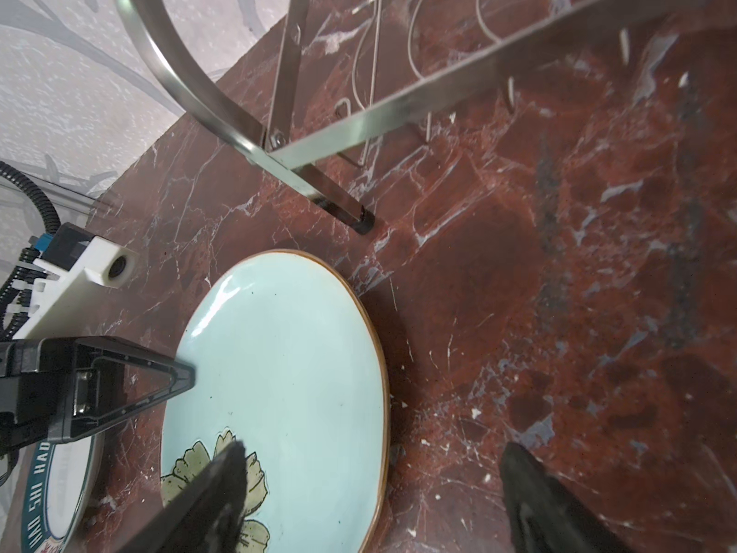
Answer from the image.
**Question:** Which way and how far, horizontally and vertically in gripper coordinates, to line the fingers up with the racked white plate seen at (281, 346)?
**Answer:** left 59 millimetres, down 50 millimetres

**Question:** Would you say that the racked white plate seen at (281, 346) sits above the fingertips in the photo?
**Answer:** yes

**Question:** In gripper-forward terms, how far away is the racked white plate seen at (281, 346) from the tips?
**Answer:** 114 millimetres

